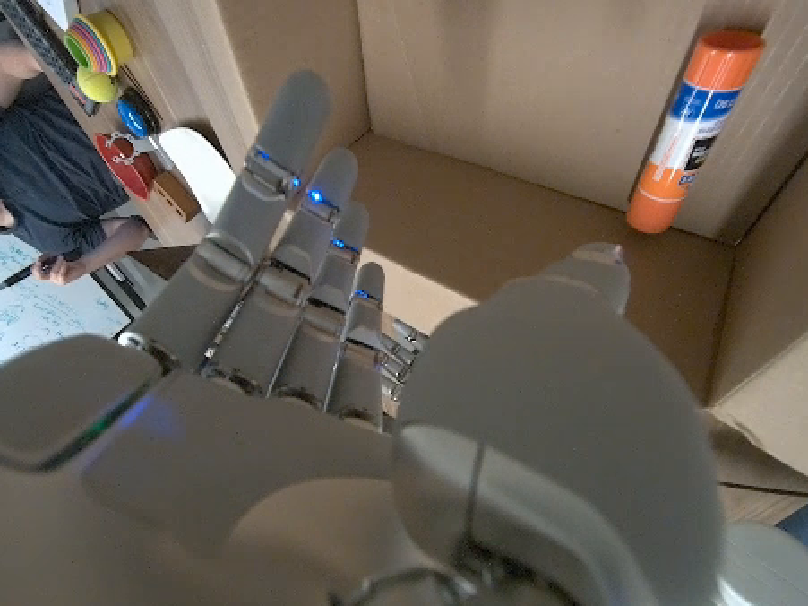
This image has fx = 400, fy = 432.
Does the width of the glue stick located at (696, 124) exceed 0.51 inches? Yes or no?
Yes.
